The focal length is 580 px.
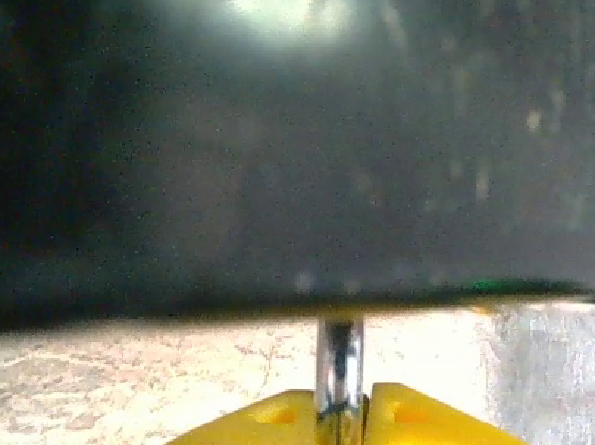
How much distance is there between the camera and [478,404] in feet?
0.670

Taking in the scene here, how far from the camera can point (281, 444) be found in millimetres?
73

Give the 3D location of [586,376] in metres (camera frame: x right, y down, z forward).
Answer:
(0.138, 0.073, 0.268)

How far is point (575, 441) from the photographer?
0.898 feet

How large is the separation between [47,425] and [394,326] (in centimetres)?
9.4

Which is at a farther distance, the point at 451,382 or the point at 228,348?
the point at 451,382

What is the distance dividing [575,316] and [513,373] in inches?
2.01

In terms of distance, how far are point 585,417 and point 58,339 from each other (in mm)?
264

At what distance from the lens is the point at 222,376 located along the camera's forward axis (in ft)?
0.421

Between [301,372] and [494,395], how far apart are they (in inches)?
4.02

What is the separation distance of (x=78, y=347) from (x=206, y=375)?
0.030 meters

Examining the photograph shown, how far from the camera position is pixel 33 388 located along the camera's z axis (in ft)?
0.335

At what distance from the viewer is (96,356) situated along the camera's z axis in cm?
10.8

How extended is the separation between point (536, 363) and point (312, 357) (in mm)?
129

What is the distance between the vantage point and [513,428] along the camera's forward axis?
0.226 meters

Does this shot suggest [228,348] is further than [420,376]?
No

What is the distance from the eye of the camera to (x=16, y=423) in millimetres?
102

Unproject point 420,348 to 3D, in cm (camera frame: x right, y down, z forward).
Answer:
(3.8, 3.8, 17.5)

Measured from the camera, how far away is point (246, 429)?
76 millimetres

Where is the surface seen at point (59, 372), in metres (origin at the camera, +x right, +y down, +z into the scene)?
(-0.042, 0.026, 0.105)
